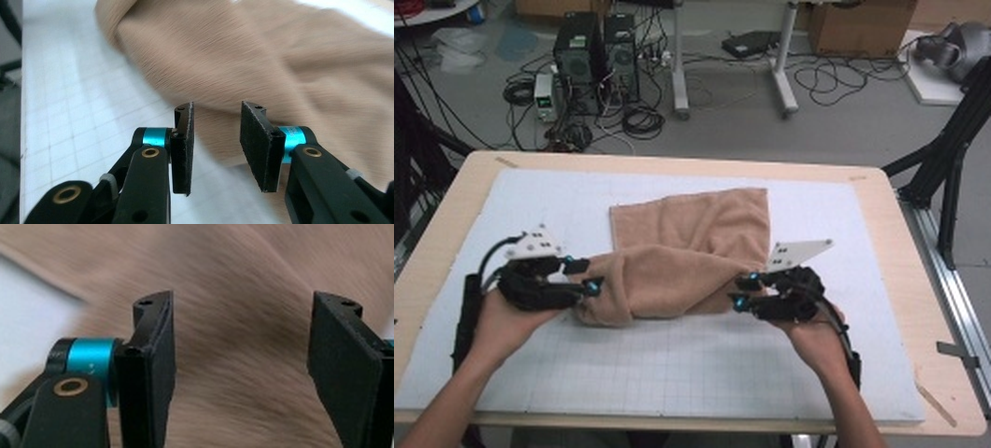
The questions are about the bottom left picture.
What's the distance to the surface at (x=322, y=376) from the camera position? 3.8 inches
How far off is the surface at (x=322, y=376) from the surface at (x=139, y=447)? 1.9 inches
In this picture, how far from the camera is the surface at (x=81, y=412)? 2.5 inches
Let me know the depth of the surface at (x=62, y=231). 10.2 inches
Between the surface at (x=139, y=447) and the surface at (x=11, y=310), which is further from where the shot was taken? The surface at (x=11, y=310)
